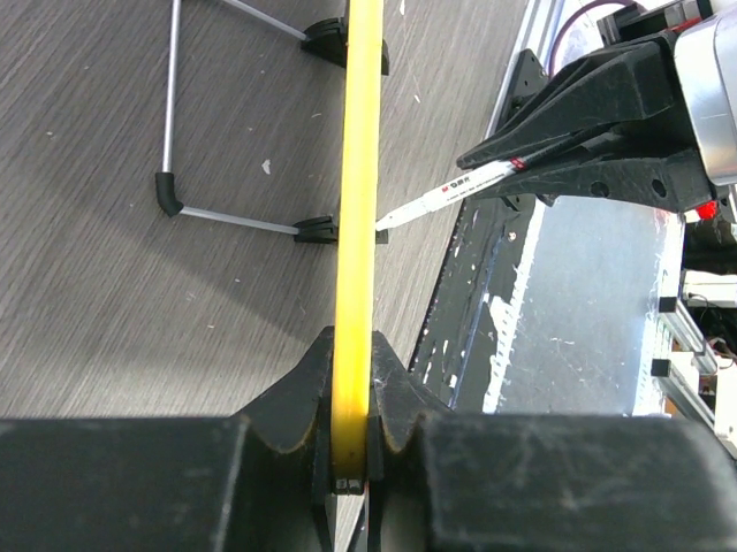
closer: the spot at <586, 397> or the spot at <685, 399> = the spot at <586, 397>
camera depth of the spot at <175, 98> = 30 centimeters
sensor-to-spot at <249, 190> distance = 33 centimeters
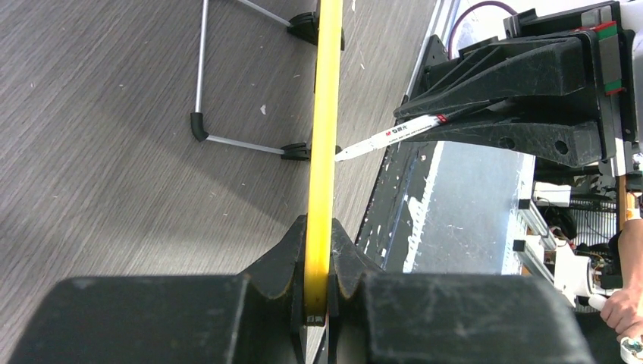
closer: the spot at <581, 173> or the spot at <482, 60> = the spot at <482, 60>
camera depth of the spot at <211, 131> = 31 centimeters
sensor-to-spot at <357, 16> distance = 46 centimeters
